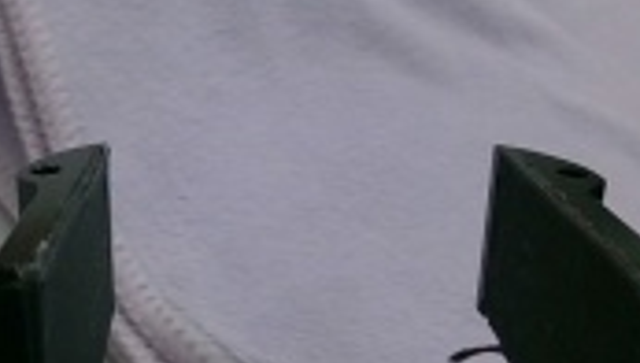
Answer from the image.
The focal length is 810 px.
Prompt: Range to pixel x=445, y=294? No need to be exact.
Response: Around 189 mm.

Prompt: Compared with pixel x=638, y=272, is pixel x=549, y=101 closer to the camera? Yes or no?
Response: No.

Prompt: quick check: pixel x=49, y=175 or pixel x=453, y=105 closer to cam?
Response: Pixel x=49, y=175.

Prompt: does pixel x=364, y=209 exceed 430 mm in distance from the camera
Yes or no?
Response: No.

Prompt: If I'm looking through this camera, how far away is pixel x=249, y=231? No need to be exact.
Response: Around 172 mm.

